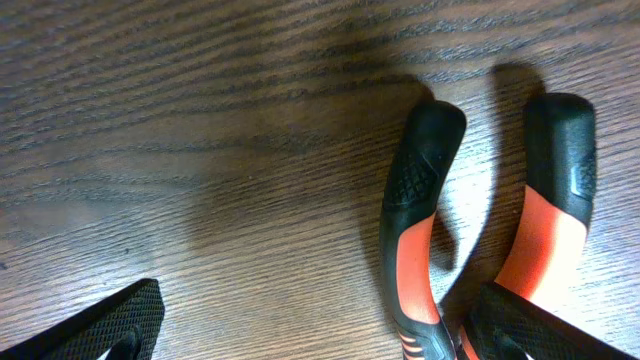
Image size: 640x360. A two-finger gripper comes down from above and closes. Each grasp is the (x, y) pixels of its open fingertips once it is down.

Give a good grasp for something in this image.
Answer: [[478, 198], [599, 191]]

